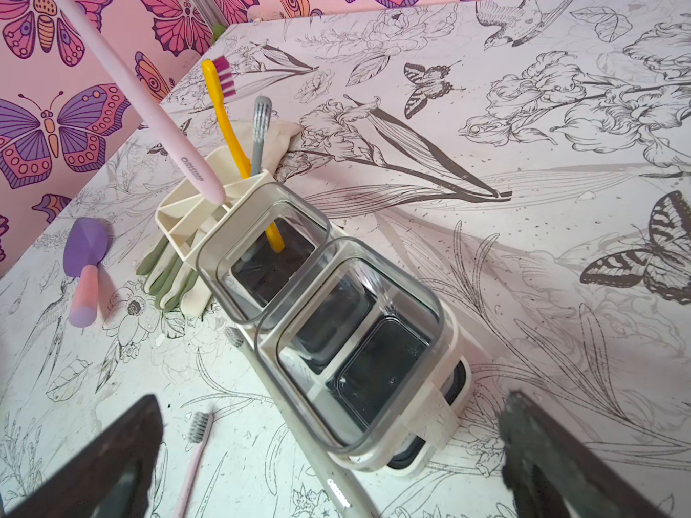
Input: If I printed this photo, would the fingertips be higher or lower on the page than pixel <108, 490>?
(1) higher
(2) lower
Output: (1)
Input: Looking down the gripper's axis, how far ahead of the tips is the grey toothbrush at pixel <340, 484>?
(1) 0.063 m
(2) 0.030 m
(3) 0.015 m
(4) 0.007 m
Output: (1)
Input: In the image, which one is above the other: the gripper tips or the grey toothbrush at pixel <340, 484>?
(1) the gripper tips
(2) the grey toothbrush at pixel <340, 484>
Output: (1)
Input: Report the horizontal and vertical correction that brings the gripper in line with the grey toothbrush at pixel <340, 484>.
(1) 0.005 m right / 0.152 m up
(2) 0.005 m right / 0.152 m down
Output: (2)
